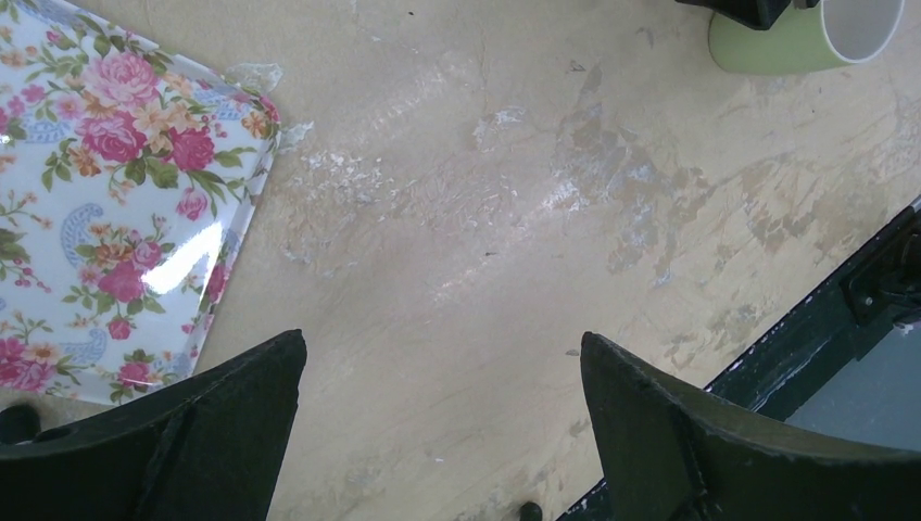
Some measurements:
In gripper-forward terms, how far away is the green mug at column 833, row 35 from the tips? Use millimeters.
259 millimeters

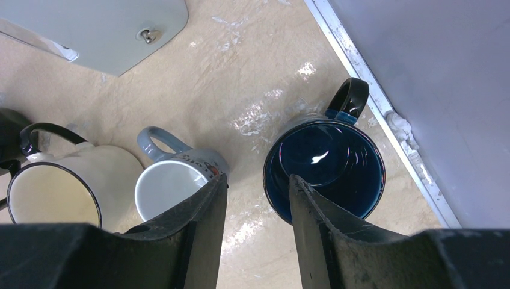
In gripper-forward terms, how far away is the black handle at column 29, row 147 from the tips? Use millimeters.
72 millimeters

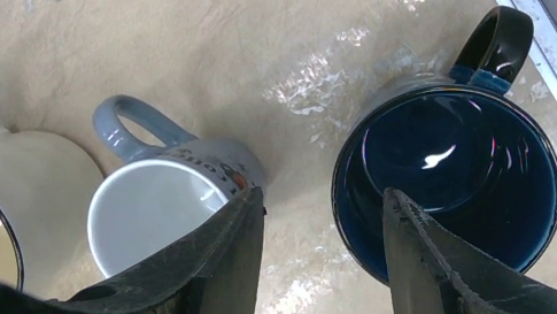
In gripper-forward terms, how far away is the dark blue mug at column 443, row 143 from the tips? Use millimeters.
103 millimeters

